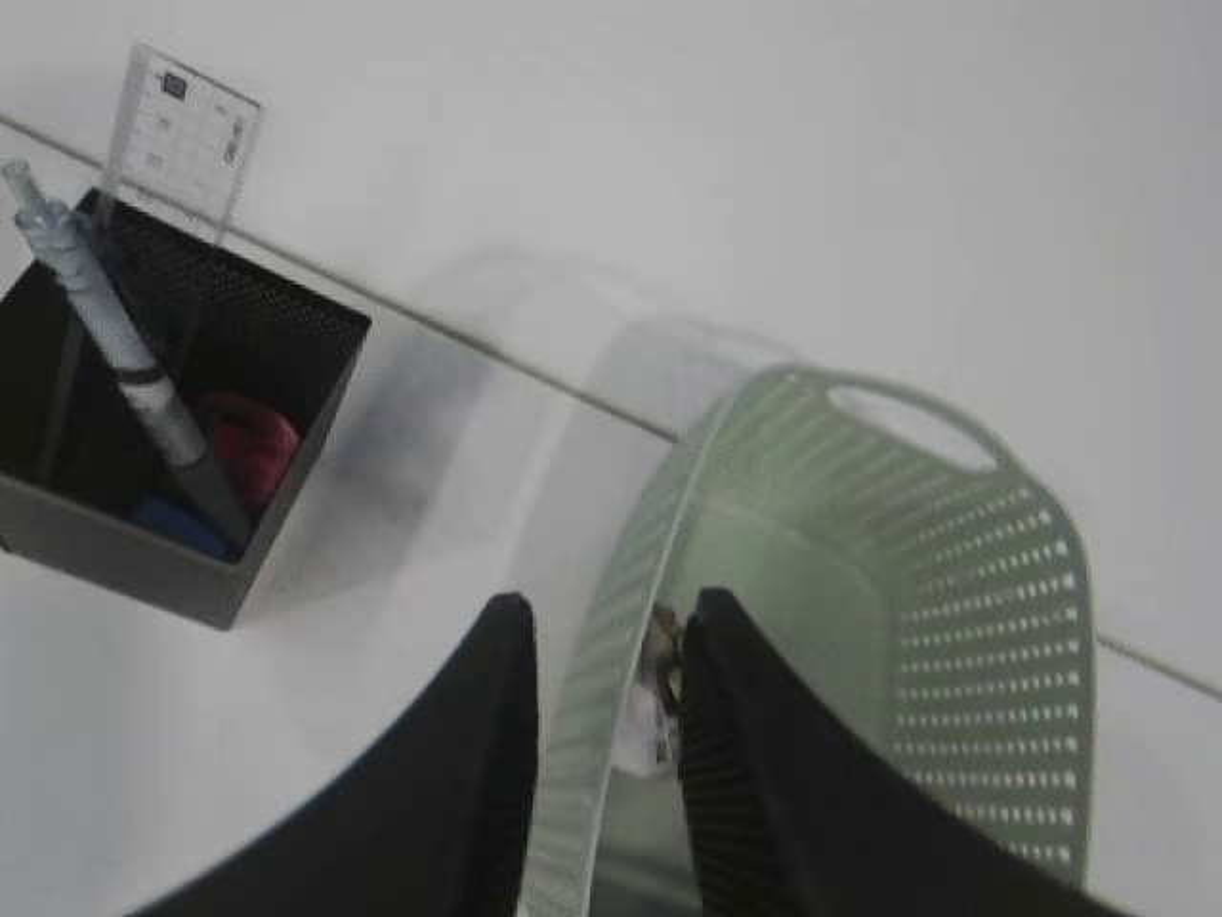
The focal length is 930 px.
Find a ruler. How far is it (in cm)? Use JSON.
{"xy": [184, 144], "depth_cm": 21.4}
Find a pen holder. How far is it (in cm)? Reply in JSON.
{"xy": [52, 507], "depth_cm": 20.7}
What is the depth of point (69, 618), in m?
0.285
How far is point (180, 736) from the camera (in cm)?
28.5
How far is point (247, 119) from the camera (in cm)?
21.0
